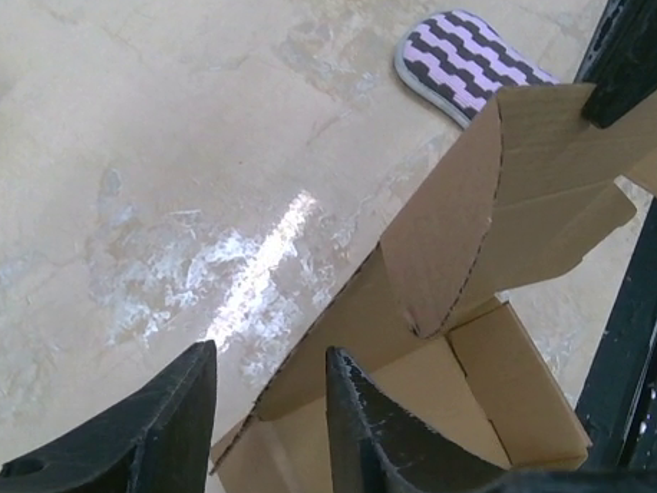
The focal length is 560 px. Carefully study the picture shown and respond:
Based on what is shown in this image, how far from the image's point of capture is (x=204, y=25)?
41.2cm

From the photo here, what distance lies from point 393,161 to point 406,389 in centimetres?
16.0

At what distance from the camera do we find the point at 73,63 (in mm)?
383

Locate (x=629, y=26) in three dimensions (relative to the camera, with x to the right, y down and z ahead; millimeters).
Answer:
(74, -55, 143)

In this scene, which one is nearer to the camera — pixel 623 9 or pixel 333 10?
pixel 623 9

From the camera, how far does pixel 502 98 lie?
11.9 centimetres

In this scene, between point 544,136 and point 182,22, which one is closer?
point 544,136

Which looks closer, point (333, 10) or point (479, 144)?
point (479, 144)

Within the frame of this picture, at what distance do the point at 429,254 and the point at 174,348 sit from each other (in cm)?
23.8

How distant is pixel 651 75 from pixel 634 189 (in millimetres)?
309

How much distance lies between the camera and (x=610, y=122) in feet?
0.538

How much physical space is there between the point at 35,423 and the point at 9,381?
0.029 meters

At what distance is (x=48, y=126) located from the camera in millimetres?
363

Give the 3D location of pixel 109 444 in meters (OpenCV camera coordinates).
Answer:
(-0.032, 0.029, 0.080)

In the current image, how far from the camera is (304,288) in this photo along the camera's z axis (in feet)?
1.161

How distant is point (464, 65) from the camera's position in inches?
16.30

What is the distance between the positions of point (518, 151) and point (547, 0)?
0.395 metres

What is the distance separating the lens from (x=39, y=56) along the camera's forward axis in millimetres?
381

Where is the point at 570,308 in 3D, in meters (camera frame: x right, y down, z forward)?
(0.162, 0.042, 0.381)

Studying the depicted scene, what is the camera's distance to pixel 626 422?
0.360 meters

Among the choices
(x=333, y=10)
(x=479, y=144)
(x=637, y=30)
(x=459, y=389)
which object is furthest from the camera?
(x=333, y=10)

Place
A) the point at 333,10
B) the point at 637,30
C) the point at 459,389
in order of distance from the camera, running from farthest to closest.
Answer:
the point at 333,10, the point at 459,389, the point at 637,30

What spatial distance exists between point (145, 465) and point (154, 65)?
0.370 meters
